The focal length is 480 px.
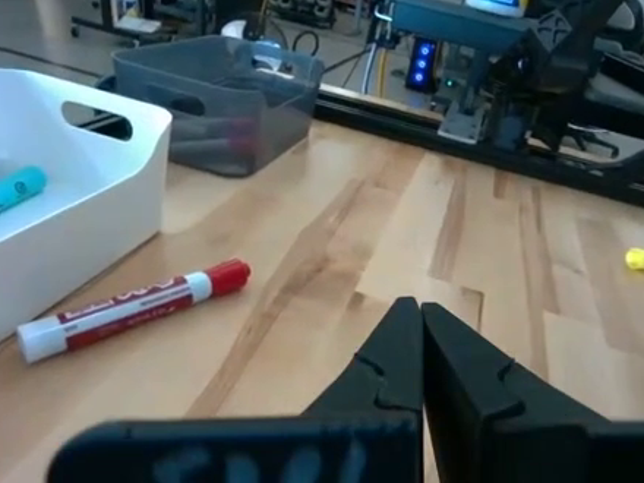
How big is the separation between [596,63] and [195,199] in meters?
0.73

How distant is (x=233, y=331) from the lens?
0.899 feet

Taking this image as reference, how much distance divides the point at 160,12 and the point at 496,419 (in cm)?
425.6

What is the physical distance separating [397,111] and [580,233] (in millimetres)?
296

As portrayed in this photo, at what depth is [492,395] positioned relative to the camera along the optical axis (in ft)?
0.20

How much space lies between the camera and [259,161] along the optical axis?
447 mm

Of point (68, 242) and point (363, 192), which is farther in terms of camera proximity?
point (363, 192)

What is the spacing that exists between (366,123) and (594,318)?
370 mm

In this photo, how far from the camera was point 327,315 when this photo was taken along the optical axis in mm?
294

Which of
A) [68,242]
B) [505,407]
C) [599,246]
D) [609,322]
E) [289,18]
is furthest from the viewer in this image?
[289,18]

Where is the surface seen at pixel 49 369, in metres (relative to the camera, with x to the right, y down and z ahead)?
(-0.127, 0.060, 0.239)

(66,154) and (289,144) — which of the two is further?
(289,144)

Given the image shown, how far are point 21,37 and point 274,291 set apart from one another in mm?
4144

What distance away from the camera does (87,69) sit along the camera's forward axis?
3245mm

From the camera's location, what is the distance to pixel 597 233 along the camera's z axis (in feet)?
1.45

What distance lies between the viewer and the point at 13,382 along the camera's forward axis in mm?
231

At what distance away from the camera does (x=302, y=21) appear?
184.65 inches

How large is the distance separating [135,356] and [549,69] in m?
0.47

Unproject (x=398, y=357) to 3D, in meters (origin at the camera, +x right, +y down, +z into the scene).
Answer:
(0.012, 0.018, 0.074)

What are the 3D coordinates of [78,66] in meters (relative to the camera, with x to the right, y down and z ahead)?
(-1.566, -1.136, 3.267)

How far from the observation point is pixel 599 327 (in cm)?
31.5

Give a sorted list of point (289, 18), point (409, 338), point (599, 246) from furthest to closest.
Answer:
point (289, 18), point (599, 246), point (409, 338)

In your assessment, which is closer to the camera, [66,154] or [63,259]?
[63,259]
